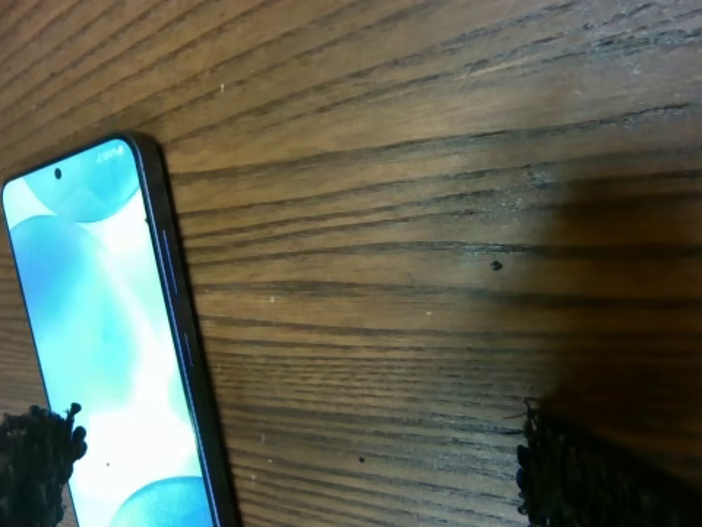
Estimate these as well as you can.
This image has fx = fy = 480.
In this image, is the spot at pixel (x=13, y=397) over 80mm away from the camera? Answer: yep
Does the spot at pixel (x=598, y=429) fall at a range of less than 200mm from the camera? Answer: yep
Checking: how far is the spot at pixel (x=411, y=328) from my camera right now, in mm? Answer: Roughly 110mm from the viewpoint.
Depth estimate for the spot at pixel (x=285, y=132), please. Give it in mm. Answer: It's 115mm away.
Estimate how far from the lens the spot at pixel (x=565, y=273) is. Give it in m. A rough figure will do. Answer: About 0.10m from the camera.
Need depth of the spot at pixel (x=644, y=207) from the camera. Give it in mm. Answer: Somewhere near 89mm.
